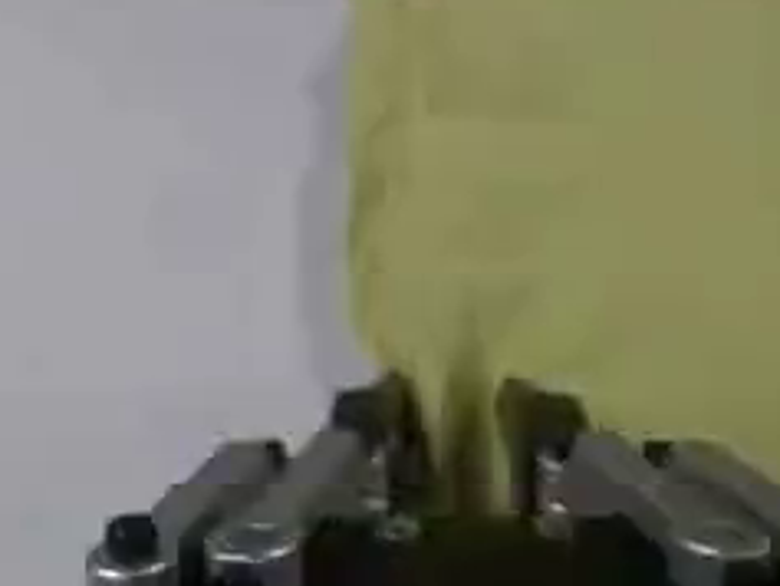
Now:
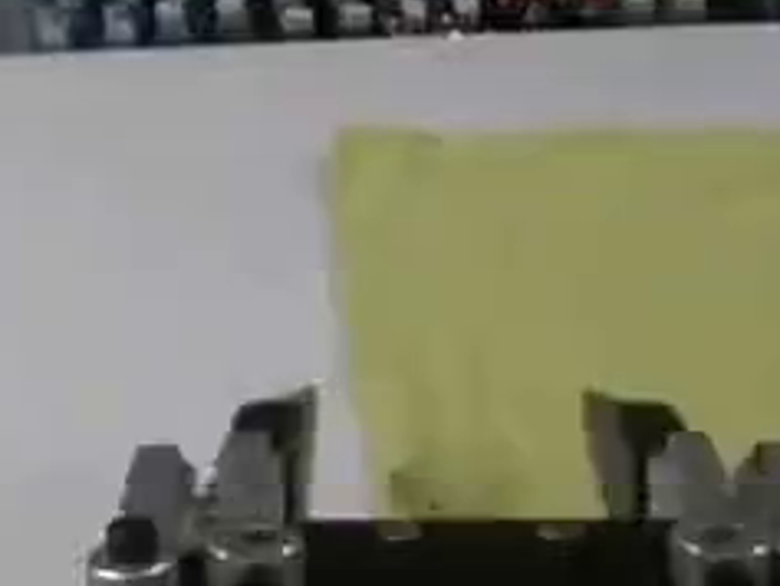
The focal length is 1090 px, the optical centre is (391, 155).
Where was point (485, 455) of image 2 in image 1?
[432, 133]
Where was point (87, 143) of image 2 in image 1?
out of view
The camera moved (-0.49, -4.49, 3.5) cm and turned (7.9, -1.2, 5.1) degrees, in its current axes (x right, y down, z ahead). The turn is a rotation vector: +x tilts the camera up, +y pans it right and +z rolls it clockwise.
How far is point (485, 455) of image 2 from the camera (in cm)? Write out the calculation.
Match in image 1: (432, 133)
Lens distortion: small
With the camera's turn undone = (432, 133) rotated by (-7.9, 1.2, -5.1) degrees = (460, 279)
Shift in y = 279 - 455 = -176 px
Pixels from centre = 279 - 155 = 124 px
Depth = (focal length * move down - pixels from centre * move ahead) / shift = (1090 * (-4.49) - 124 * 3.5) / (-176) = (-4894.1 - 434) / (-176) = -5328.1 / (-176) = 30.3 cm
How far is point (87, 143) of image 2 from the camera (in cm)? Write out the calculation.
Match in image 1: out of view, so can't triangulate
Depth by eye ≈ 49.0 cm
